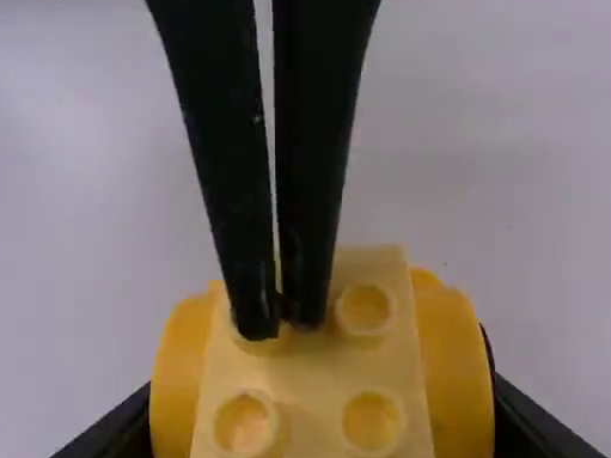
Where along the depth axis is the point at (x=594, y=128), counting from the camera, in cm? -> 15.1 cm
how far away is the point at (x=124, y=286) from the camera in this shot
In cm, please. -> 12.9 cm
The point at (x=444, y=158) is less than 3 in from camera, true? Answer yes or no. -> No
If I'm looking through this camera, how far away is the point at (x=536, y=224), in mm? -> 129 mm
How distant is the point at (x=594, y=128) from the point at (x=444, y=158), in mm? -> 53 mm
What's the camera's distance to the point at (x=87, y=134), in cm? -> 17.3 cm
